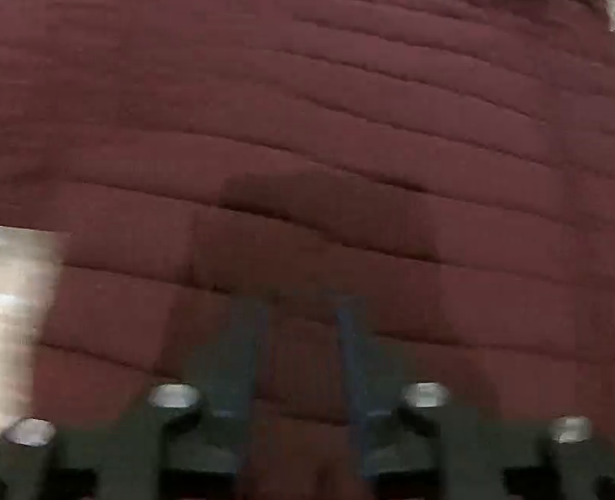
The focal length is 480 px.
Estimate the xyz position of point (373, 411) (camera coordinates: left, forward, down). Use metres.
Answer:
(-0.012, 0.080, 0.029)

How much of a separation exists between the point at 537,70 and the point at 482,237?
141 millimetres

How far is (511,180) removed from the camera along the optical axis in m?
0.212

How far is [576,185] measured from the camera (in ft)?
0.712

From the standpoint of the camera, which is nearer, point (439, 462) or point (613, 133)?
point (439, 462)

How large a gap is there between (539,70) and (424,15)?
0.271ft

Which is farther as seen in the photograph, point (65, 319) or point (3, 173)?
point (3, 173)

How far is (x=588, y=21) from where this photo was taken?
0.283m

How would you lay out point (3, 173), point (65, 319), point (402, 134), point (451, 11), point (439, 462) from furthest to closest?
point (451, 11)
point (402, 134)
point (3, 173)
point (65, 319)
point (439, 462)

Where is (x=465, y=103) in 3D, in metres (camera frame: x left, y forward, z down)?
(-0.085, 0.233, -0.076)

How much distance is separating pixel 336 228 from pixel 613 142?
0.185 meters

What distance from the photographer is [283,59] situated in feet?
0.733

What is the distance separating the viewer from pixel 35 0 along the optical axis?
188mm

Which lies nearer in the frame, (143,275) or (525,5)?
(143,275)

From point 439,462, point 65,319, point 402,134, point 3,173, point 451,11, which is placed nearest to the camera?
point 439,462

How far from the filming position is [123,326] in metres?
0.152

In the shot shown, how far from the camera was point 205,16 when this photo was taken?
221 millimetres

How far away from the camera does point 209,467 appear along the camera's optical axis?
70mm

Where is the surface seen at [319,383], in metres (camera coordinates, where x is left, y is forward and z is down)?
(-0.004, 0.157, 0.045)

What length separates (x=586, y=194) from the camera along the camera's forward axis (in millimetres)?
215

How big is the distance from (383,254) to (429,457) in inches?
4.71

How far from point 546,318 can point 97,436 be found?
0.171m
